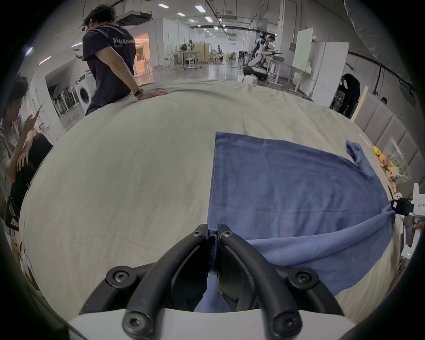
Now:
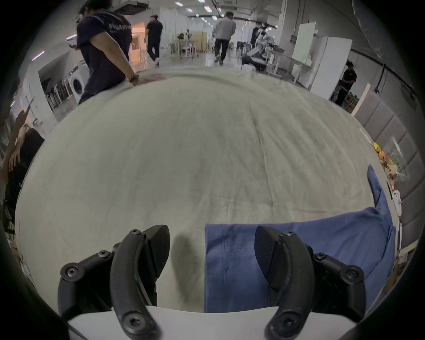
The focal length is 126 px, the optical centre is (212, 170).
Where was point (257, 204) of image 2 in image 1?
[241, 209]
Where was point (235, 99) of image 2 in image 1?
[230, 113]
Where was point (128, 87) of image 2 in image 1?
[133, 100]
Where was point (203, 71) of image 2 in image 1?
[203, 85]
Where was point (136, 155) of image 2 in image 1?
[140, 166]
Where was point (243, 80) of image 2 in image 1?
[240, 93]
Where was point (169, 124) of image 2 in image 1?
[169, 139]
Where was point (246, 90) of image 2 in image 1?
[241, 104]
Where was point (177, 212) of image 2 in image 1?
[172, 213]
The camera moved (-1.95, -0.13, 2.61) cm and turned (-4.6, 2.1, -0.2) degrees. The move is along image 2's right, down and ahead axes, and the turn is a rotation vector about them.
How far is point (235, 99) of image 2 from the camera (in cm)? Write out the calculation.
In image 1: (230, 113)
Lens distortion: too large to triangulate
Estimated depth ~ 28.1 cm
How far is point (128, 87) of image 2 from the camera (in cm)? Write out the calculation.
In image 1: (133, 100)
Lens distortion: too large to triangulate
Estimated depth ~ 38.5 cm
